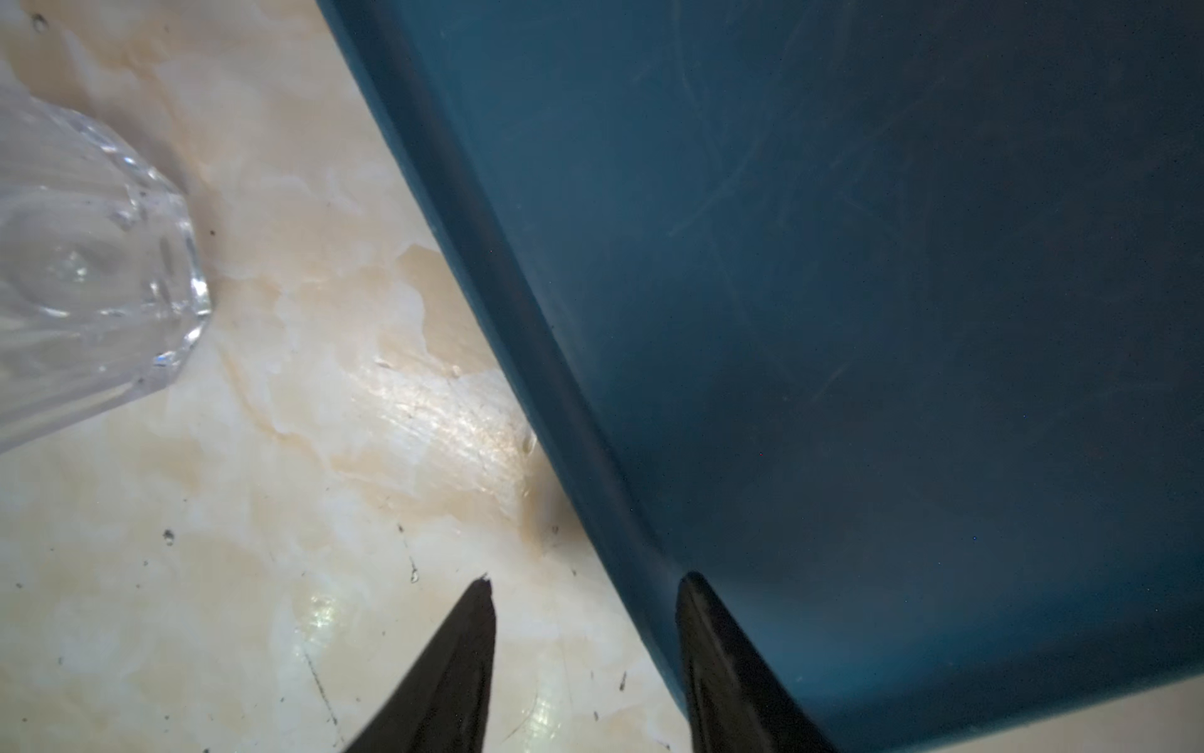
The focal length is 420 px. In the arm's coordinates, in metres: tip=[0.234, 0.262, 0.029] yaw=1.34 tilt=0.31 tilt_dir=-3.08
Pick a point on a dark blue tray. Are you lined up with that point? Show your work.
Dark blue tray: at (821, 239)
Going straight down, the gripper lands at: (594, 567)
Error right in the picture ≈ 0.049 m
Error up in the picture ≈ 0.076 m
Picture right, in the arm's axes = (cos(yaw), sin(yaw)) = (cos(1.34), sin(1.34)) = (0.229, 0.973)
Picture up, in the arm's axes = (-sin(yaw), cos(yaw)) = (-0.973, 0.229)
Move = error right * picture right + error up * picture up = 0.049 * (0.229, 0.973) + 0.076 * (-0.973, 0.229) = (-0.063, 0.065) m
Goal = tip + move = (0.234, 0.262) + (-0.063, 0.065) = (0.171, 0.327) m
Distance to move = sqrt((-0.063)^2 + 0.065^2) = 0.091 m
Lined up (within 0.02 m)? 0.091 >= 0.02, so no
